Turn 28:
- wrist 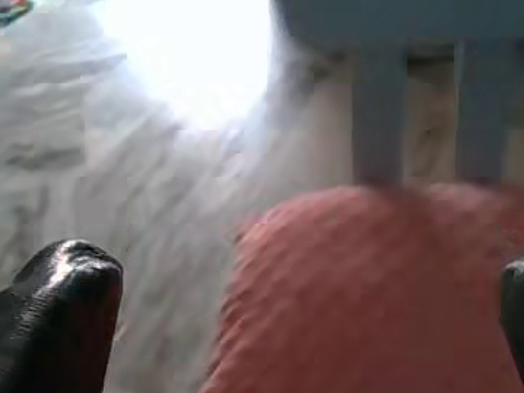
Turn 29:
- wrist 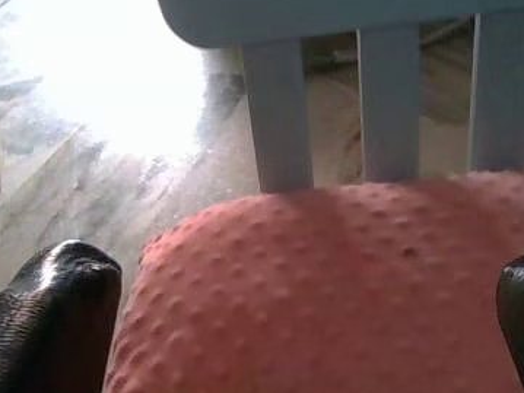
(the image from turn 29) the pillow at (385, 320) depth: 35.8 cm.
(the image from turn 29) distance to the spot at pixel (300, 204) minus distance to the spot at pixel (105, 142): -75.7 cm.
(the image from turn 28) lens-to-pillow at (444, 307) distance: 40.4 cm.
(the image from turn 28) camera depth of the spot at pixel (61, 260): 9.1 cm.
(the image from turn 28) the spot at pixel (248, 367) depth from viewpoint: 39.8 cm.
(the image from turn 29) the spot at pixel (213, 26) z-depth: 45.4 cm.
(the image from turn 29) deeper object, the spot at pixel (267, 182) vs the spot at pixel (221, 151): The spot at pixel (221, 151).
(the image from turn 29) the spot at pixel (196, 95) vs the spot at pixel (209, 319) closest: The spot at pixel (209, 319).
